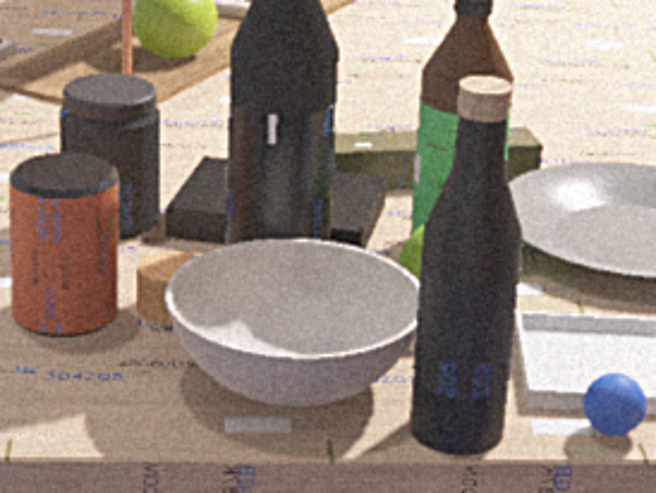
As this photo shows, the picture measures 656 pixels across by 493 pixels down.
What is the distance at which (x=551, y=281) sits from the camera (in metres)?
1.273

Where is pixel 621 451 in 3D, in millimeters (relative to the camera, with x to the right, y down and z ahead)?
(182, 127, 1059)

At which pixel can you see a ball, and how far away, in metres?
(614, 403), 1.052 metres

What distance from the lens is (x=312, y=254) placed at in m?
1.173

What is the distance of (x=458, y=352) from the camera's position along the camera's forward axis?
1.016 meters

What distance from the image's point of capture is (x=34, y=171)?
44.79 inches

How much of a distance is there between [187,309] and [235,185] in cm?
10.6

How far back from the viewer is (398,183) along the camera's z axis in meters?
1.414

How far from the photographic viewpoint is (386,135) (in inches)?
56.32

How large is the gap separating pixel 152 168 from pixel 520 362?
13.00 inches

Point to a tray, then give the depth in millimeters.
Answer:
(652, 355), 1167 millimeters

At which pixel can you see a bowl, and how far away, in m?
(293, 317), 1.169 m

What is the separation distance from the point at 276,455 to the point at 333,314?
0.157 m

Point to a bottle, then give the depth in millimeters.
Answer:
(468,285), 996 millimeters

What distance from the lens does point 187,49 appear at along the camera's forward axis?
164.8cm

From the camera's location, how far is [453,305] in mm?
1004

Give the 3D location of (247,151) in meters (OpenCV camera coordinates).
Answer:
(-0.055, -0.065, 1.161)
